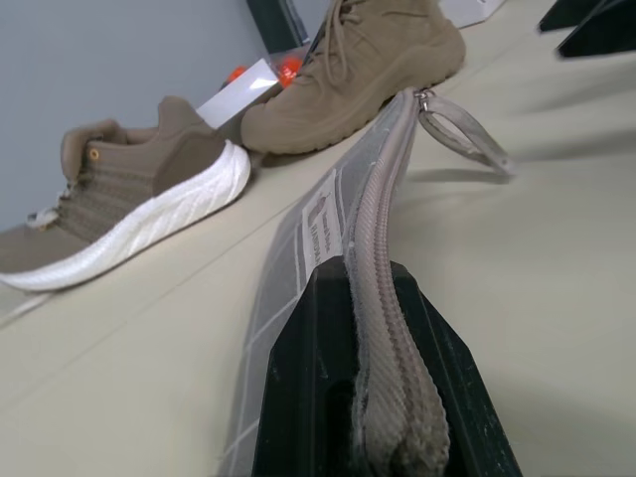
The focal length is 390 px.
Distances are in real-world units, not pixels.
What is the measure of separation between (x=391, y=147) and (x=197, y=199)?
279 mm

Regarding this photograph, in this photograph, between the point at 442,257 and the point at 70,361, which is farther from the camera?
the point at 70,361

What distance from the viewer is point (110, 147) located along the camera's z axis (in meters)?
0.339

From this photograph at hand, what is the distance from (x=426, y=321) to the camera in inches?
2.63

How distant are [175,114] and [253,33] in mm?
680

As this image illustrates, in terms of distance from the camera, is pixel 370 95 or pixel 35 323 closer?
pixel 35 323

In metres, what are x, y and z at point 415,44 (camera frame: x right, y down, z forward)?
(0.102, -0.198, 0.392)

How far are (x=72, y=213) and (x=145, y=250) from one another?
70 millimetres

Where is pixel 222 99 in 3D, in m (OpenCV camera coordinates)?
(-0.097, -0.149, 0.414)

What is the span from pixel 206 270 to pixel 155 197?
116 millimetres

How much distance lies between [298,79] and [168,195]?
0.170m

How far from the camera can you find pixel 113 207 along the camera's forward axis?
351mm

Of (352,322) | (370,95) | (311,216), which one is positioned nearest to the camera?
(352,322)

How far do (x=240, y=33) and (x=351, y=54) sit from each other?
0.639 metres

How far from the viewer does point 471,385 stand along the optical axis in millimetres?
61

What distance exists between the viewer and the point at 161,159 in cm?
34.8

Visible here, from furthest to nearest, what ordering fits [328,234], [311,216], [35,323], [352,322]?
[35,323]
[311,216]
[328,234]
[352,322]

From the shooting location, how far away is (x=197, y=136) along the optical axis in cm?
36.1

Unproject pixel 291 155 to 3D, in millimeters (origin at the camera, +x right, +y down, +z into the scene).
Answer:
(-25, -91, 423)

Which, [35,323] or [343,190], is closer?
[343,190]

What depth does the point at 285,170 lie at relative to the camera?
1.286ft

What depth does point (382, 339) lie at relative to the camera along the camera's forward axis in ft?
0.207

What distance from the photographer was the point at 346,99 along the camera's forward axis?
384 millimetres
